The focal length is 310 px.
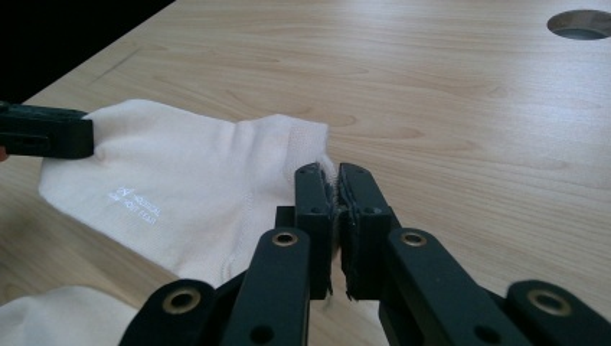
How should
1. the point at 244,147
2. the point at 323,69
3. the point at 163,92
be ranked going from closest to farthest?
the point at 244,147 → the point at 323,69 → the point at 163,92

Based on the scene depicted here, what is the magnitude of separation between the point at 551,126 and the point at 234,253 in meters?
0.21

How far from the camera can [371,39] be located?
1.024ft

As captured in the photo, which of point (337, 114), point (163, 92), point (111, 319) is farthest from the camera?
point (163, 92)

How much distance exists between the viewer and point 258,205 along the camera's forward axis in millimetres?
107

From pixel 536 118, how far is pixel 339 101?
0.454ft

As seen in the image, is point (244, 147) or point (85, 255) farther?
point (85, 255)

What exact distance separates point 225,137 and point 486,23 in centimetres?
27.4

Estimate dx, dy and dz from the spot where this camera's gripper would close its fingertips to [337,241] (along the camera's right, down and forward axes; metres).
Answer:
(0.000, 0.012, -0.027)

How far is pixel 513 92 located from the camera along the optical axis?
22.5 cm

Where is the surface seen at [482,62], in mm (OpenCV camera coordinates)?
(144, -89, 253)

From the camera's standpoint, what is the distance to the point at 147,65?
388 millimetres

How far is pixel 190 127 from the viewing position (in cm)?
17.1

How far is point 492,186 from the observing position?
0.18m

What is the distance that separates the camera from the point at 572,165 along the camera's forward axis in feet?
0.59

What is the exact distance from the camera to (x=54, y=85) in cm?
41.0

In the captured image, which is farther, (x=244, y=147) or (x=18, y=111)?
(x=18, y=111)

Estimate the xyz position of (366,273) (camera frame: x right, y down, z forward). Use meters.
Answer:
(0.015, 0.024, 0.075)

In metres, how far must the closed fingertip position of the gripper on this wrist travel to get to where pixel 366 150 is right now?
0.12

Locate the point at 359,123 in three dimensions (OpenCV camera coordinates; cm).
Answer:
(4.2, -3.8, 23.9)

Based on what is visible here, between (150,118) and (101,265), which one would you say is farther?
(101,265)

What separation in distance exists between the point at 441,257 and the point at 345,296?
10.6 centimetres

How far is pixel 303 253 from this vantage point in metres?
0.07

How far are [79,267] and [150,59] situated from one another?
0.28 meters

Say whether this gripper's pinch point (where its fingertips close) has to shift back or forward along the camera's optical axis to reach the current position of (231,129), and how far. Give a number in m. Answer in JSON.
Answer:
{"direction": "forward", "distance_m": 0.044}

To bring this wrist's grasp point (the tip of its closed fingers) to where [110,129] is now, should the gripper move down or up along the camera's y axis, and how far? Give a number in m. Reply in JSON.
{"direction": "up", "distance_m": 0.032}

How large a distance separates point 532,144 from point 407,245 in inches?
6.91
